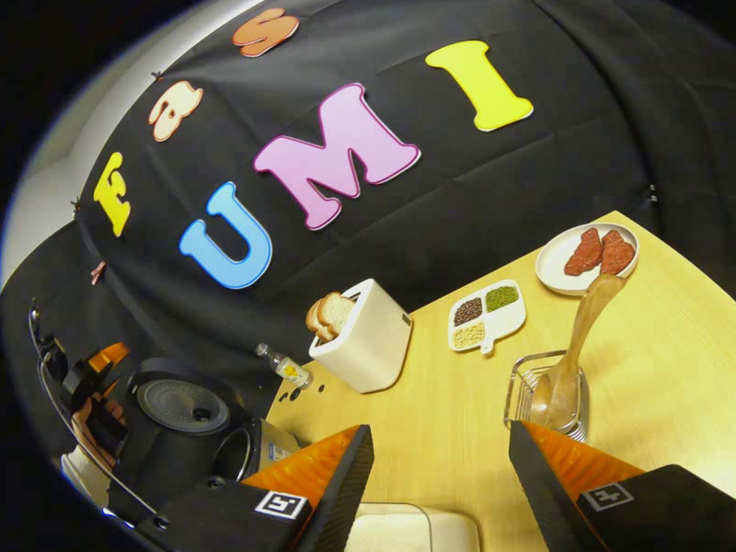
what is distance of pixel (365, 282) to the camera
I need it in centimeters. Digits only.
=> 66.6
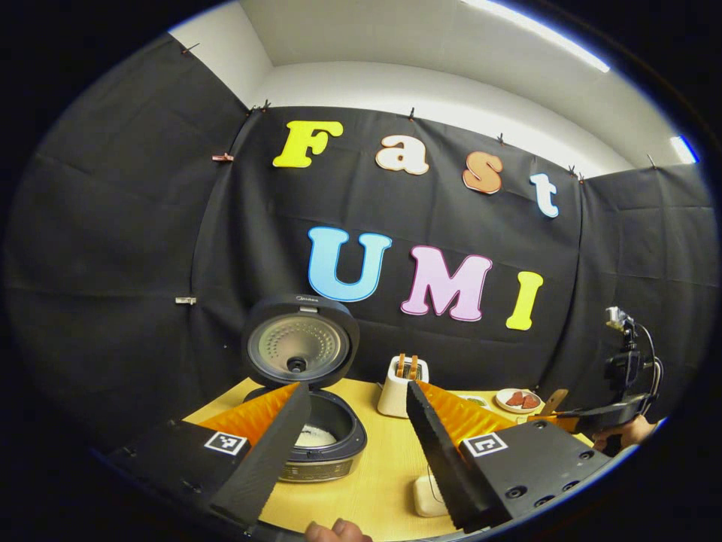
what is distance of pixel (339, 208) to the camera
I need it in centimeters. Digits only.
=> 95.5
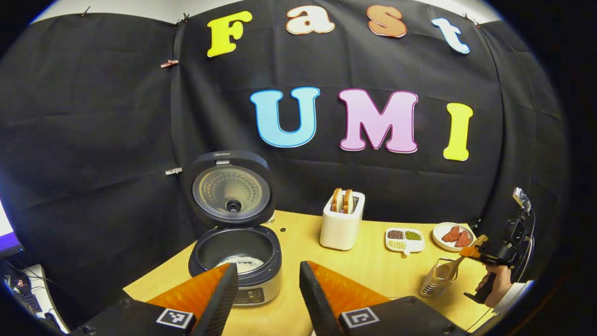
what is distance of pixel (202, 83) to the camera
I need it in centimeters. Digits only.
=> 92.4
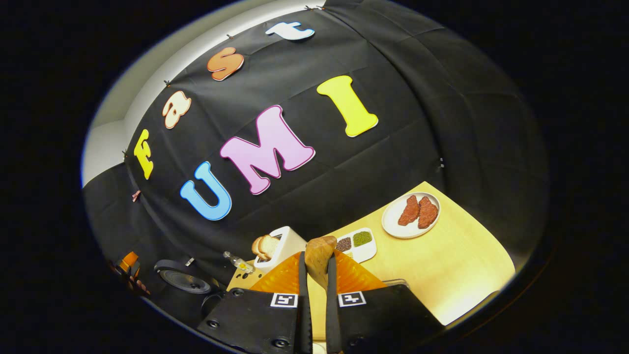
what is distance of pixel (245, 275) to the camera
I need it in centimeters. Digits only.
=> 66.7
